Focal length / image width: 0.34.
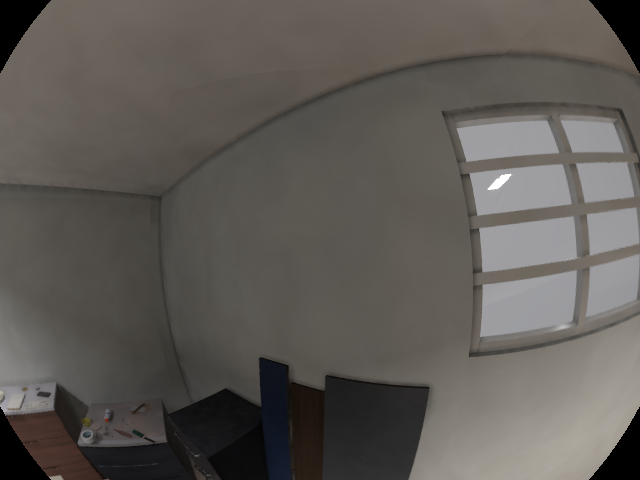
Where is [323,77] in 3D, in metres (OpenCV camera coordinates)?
(0.014, -0.658, 0.710)

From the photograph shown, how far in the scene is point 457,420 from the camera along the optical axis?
1.685 feet

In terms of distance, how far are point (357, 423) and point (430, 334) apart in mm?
498

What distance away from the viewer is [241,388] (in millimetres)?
1130

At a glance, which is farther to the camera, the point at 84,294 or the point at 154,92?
the point at 84,294

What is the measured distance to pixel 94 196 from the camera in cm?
115.1

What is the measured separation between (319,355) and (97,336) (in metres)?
1.962

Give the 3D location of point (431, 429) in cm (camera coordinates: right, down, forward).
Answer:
(45.4, 77.2, 56.1)

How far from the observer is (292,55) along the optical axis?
1.879 feet

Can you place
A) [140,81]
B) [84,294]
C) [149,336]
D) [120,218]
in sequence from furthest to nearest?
1. [149,336]
2. [120,218]
3. [84,294]
4. [140,81]

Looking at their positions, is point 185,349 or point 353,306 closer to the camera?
point 353,306

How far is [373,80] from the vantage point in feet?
2.313

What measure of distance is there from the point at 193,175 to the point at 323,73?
1207 mm

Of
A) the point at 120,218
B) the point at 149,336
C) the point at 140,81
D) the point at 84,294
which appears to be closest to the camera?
the point at 140,81

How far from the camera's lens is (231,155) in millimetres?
1139

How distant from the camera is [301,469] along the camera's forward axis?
0.724 meters

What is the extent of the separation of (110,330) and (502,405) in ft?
8.659

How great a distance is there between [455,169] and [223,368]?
66.75 inches

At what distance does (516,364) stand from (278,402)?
3.500 ft

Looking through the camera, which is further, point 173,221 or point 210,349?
point 173,221

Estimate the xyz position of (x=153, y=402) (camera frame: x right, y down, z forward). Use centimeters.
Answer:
(-136.9, 133.6, 104.6)

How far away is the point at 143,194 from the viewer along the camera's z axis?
5.289ft

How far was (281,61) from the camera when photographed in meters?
0.596
